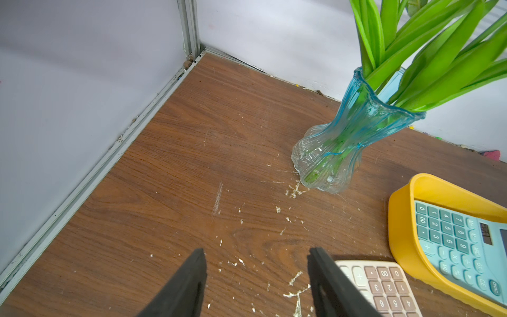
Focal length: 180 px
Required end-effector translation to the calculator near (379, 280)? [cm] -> Right: 18.4 centimetres, down: 18.4 centimetres, forward: 9.4 centimetres
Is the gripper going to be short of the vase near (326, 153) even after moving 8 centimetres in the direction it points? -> Yes
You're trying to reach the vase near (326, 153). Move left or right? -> Right
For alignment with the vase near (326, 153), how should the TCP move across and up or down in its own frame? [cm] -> Right: 11.0 centimetres, down: 3.1 centimetres
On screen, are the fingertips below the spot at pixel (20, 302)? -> No
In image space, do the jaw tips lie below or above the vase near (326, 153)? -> Below
